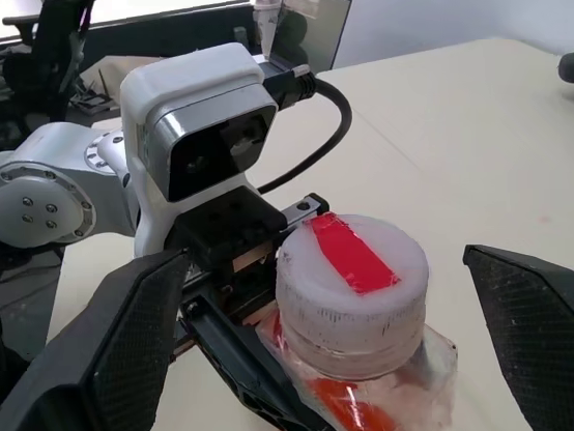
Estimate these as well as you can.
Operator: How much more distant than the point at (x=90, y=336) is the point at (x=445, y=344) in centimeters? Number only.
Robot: 6.7
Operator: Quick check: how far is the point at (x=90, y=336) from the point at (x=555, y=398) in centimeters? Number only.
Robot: 7.8
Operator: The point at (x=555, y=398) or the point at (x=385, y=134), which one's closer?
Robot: point at (x=555, y=398)
